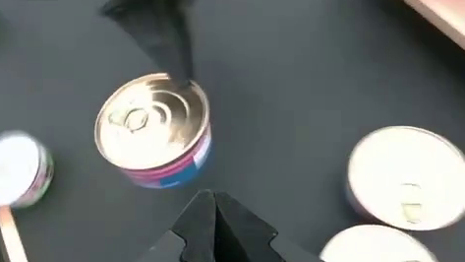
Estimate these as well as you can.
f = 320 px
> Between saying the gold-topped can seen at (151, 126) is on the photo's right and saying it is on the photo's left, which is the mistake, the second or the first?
The first.
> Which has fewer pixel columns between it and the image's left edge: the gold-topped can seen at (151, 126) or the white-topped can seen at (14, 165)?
The white-topped can.
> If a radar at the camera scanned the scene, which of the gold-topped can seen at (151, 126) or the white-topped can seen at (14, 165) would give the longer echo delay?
The white-topped can.
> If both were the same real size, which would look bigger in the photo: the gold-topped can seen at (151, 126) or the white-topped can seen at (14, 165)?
The gold-topped can.
